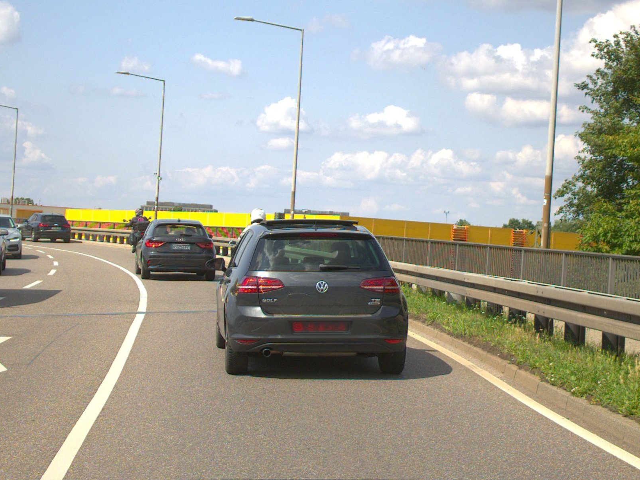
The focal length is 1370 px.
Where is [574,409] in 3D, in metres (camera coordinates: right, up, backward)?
(2.00, -1.32, -10.81)

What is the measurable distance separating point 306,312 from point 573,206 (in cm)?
1790

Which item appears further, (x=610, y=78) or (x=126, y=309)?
(x=610, y=78)

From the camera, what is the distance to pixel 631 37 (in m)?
27.2

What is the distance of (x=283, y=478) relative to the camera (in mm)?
8055

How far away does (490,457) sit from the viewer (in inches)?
349

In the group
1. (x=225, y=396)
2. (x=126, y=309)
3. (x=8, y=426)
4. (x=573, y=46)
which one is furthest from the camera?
(x=573, y=46)

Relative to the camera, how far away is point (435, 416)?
10.5 metres

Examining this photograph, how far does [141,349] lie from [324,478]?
303 inches

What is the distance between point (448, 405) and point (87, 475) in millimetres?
4347

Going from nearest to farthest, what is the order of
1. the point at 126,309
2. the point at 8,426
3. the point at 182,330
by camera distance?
the point at 8,426
the point at 182,330
the point at 126,309

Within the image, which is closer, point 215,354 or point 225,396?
point 225,396

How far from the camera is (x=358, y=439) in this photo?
30.5ft

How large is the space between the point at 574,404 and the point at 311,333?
2.31 metres

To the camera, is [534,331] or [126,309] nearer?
[534,331]

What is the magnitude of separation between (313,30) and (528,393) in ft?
132

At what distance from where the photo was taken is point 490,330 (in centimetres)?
1610

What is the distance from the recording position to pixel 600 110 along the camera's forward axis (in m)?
28.0

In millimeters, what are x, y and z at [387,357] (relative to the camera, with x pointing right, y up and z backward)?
(593, -1029, -12108)

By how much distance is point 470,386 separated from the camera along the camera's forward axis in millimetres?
12389

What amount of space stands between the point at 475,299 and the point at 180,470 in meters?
12.5

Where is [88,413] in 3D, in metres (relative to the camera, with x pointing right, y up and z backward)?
(-1.78, -1.33, -10.53)

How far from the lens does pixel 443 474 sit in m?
8.24
